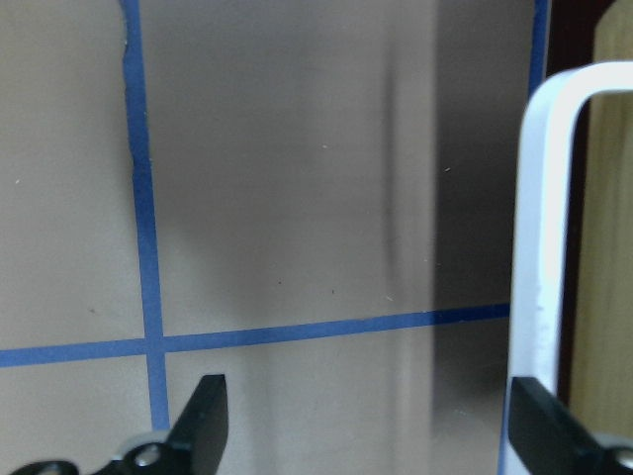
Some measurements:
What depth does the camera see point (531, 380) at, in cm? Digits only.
13.5
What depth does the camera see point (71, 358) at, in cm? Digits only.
26.2
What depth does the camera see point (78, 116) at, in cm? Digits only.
23.8
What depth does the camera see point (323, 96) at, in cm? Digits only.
26.6
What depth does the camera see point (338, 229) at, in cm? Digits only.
28.4
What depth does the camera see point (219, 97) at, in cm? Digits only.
25.2
